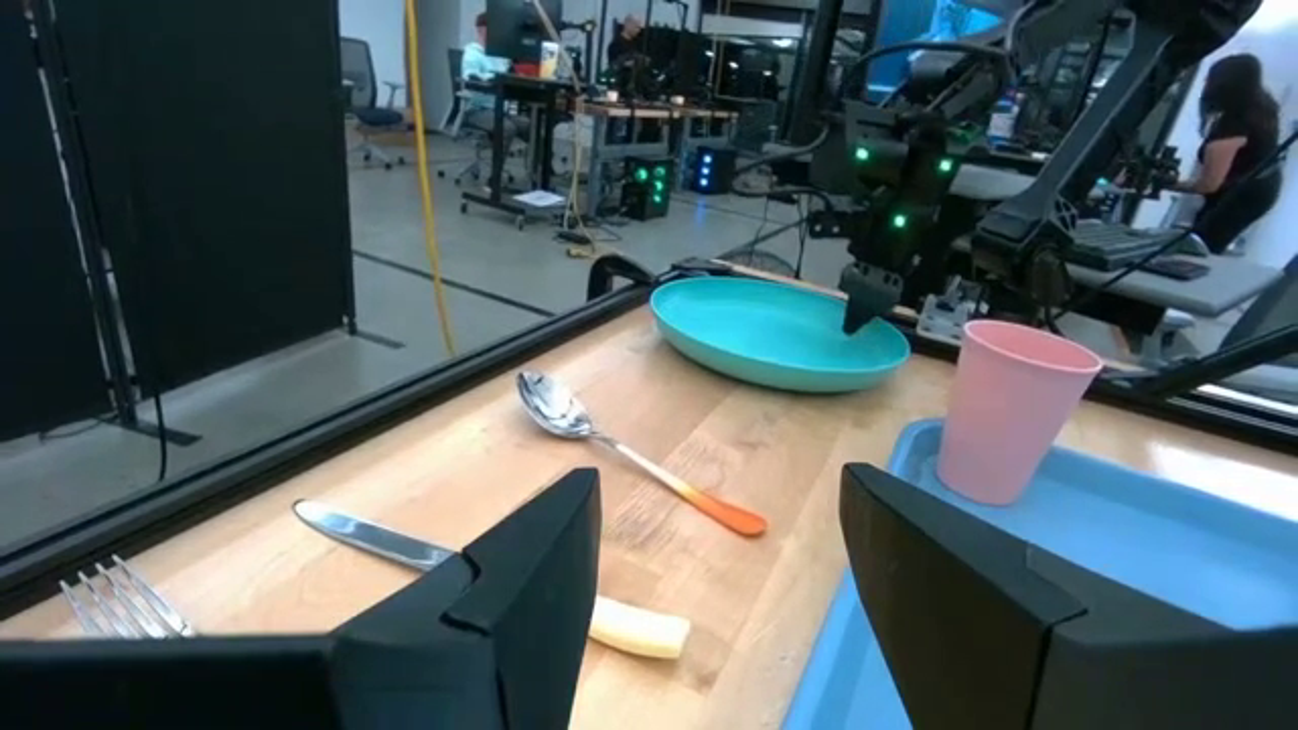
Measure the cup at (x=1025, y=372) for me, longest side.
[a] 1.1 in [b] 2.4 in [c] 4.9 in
c
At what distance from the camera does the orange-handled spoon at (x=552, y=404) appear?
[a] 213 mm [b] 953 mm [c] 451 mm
c
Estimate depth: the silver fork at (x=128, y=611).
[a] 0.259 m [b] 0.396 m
a
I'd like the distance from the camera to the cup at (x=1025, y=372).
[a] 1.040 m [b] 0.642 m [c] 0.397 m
c
